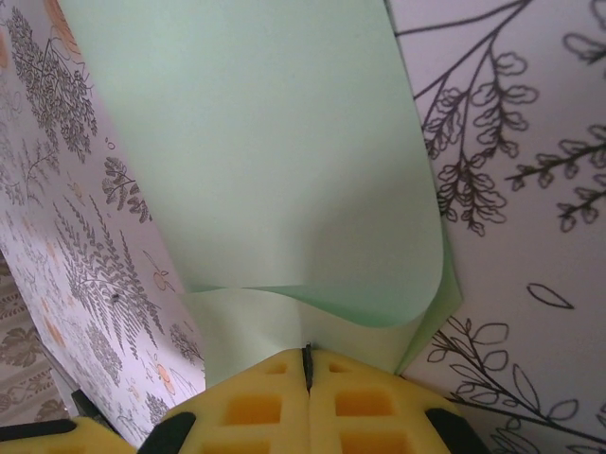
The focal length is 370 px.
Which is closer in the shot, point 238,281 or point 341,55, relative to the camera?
point 341,55

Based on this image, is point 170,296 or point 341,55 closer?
point 341,55

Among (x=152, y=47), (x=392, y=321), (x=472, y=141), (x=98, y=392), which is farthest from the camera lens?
(x=98, y=392)

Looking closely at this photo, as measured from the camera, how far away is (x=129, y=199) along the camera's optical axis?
5.45 inches

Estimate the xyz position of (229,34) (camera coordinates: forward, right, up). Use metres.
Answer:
(0.075, -0.016, 0.039)

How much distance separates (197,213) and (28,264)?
36.5 cm

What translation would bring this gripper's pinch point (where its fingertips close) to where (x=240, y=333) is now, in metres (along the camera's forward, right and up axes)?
(0.021, -0.021, 0.002)

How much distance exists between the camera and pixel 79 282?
0.804ft

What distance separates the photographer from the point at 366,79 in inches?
2.29

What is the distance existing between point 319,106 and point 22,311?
70.1 centimetres

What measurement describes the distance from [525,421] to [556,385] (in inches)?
0.39

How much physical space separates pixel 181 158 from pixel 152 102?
18mm

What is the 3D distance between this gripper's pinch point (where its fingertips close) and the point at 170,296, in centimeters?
7.4

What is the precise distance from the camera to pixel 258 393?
2.76 inches

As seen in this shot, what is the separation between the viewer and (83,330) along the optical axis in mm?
295

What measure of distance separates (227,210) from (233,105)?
28mm

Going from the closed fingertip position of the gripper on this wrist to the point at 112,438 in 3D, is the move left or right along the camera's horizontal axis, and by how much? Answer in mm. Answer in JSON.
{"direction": "left", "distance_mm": 55}

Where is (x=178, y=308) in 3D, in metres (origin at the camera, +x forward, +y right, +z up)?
(0.143, -0.049, -0.032)

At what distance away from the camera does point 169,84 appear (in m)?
0.095

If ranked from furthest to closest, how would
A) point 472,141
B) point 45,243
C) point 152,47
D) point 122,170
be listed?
point 45,243 → point 122,170 → point 152,47 → point 472,141

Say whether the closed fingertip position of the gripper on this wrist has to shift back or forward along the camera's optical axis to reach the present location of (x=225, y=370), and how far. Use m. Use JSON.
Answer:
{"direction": "forward", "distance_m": 0.034}

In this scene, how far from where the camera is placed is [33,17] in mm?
141

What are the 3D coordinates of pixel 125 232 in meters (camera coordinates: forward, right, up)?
(0.154, -0.075, -0.002)

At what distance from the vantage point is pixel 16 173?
263 mm

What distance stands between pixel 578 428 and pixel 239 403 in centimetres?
5.5

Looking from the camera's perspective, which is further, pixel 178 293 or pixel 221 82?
pixel 178 293

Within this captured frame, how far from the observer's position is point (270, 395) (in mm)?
70
